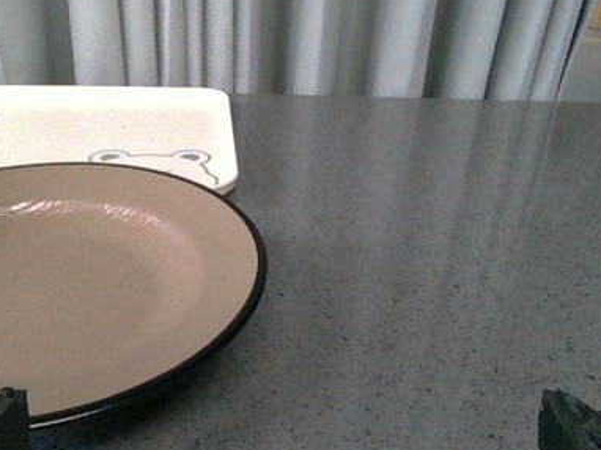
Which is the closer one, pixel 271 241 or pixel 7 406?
pixel 7 406

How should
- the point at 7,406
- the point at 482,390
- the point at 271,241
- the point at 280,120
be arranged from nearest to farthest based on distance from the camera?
the point at 7,406
the point at 482,390
the point at 271,241
the point at 280,120

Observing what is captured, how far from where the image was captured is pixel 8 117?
2.007 ft

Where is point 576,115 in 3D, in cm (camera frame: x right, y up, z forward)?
(29.2, 11.5, 71.8)

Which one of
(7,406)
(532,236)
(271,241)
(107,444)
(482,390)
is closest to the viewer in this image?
(7,406)

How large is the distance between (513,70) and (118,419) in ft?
2.12

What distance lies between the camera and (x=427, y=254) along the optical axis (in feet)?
1.36

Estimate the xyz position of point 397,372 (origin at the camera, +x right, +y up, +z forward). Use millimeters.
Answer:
(46, -71, 304)

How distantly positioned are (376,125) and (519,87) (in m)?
0.21

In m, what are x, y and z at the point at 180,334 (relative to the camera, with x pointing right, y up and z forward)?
(-0.049, -0.045, 0.251)

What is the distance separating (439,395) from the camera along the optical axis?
292 mm

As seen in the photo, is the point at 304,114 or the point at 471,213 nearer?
the point at 471,213

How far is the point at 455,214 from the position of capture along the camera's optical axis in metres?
0.47

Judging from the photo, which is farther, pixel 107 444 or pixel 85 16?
pixel 85 16

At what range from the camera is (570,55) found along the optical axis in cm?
75.1

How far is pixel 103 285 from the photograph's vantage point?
31.5 cm

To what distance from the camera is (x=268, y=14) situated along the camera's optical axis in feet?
2.34

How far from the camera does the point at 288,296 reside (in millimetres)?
355

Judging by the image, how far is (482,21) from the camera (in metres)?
0.73

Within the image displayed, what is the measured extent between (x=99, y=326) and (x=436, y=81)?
0.60 meters

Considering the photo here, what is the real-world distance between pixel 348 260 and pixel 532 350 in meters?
0.12

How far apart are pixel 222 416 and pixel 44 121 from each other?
1.452 ft

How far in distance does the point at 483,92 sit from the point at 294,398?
0.58 meters
